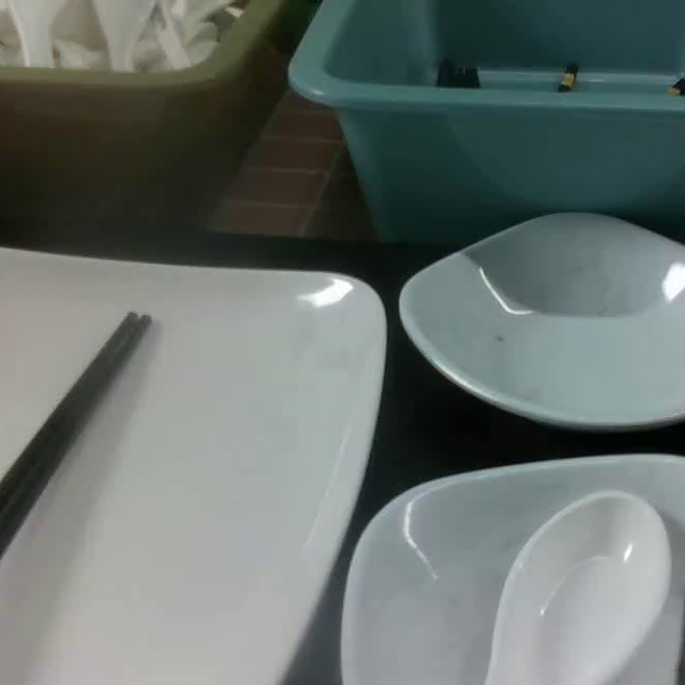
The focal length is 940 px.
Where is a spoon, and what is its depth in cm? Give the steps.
Pixel: (589, 575)
Edge pixels: (499, 608), (633, 655)
Apparent size = √((633 − 499)² + (655 − 608)²) = 142 px
Real size ≈ 4.1 cm
Depth = focal length × real size / apparent size = 940 × 4.1 / 142 = 27.1 cm
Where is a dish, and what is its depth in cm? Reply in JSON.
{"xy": [580, 319], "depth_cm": 39.5}
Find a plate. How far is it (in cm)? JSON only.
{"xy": [445, 535], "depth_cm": 28.7}
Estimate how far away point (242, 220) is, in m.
0.47
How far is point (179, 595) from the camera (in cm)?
28.0
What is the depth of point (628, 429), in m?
0.31
